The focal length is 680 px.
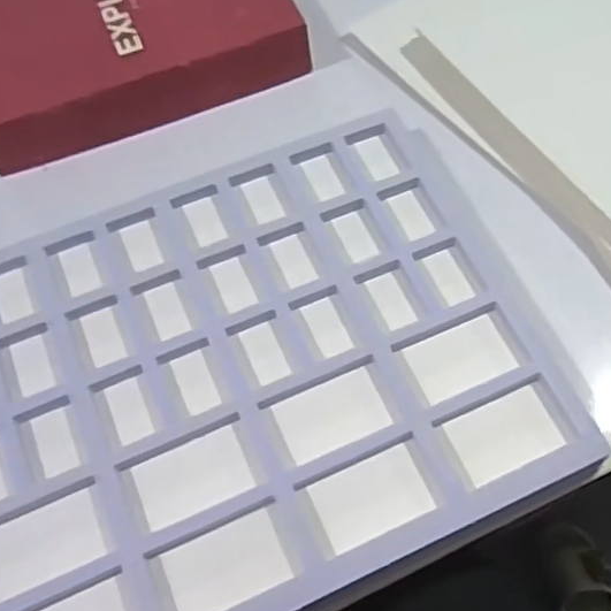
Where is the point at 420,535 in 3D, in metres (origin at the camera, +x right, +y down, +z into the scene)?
(0.078, 0.155, 0.438)

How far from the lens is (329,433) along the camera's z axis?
1.562ft

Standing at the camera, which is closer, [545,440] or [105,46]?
[545,440]

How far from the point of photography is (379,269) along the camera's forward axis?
532 millimetres

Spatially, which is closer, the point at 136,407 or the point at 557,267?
the point at 136,407

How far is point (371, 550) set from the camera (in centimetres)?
43.7

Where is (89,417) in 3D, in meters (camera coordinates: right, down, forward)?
(-0.152, 0.082, 0.507)

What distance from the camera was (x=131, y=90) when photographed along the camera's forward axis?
25.92 inches

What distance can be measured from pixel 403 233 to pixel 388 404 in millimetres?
155

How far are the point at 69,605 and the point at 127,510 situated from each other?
6.6cm

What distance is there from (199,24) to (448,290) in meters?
0.346

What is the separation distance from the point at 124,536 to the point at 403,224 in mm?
318

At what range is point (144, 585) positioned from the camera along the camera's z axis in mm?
444

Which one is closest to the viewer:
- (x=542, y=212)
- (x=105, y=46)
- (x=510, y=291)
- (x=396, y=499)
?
(x=396, y=499)

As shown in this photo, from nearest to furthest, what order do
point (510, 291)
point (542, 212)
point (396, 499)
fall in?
point (396, 499)
point (510, 291)
point (542, 212)

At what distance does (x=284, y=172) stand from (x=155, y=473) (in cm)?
27.1

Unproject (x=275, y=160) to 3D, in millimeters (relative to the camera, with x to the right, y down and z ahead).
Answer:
(-22, -120, 596)

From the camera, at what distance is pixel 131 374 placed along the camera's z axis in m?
0.521

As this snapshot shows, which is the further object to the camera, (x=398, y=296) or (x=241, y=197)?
(x=241, y=197)

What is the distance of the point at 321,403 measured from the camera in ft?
1.609

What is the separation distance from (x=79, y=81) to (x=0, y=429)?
325mm

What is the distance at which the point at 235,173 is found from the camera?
591 millimetres

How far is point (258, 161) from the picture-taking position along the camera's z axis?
0.594 m
